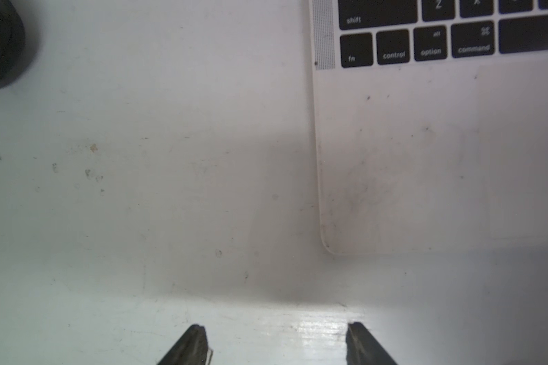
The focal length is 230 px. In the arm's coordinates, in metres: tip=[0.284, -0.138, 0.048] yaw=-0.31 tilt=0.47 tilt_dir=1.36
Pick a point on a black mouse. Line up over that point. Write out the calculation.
Black mouse: pixel (3, 36)
Going straight down, the gripper lands at: (281, 295)
Error right in the image: about -0.145 m
Error up in the image: about 0.133 m
Image right, in the arm's axes = (cos(yaw), sin(yaw)) = (cos(-0.31), sin(-0.31)) = (0.952, -0.305)
Image up, in the arm's axes = (-sin(yaw), cos(yaw)) = (0.305, 0.952)
Move = error right * image right + error up * image up = -0.145 * (0.952, -0.305) + 0.133 * (0.305, 0.952) = (-0.097, 0.171) m
Goal = tip + move = (0.284, -0.138) + (-0.097, 0.171) = (0.187, 0.033) m
Distance to move = sqrt((-0.097)^2 + 0.171^2) = 0.197 m
Lined up before the move (within 0.02 m)? 0.197 >= 0.02, so no
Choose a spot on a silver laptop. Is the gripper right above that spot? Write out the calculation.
Silver laptop: pixel (463, 92)
Going straight down, the gripper lands at: (281, 295)
Error right in the image: about 0.096 m
Error up in the image: about 0.103 m
Image right, in the arm's axes = (cos(yaw), sin(yaw)) = (cos(-0.31), sin(-0.31)) = (0.952, -0.305)
Image up, in the arm's axes = (-sin(yaw), cos(yaw)) = (0.305, 0.952)
Move = error right * image right + error up * image up = 0.096 * (0.952, -0.305) + 0.103 * (0.305, 0.952) = (0.123, 0.069) m
Goal = tip + move = (0.284, -0.138) + (0.123, 0.069) = (0.407, -0.069) m
Distance to move = sqrt(0.123^2 + 0.069^2) = 0.141 m
Lined up (within 0.02 m)? 0.141 >= 0.02, so no
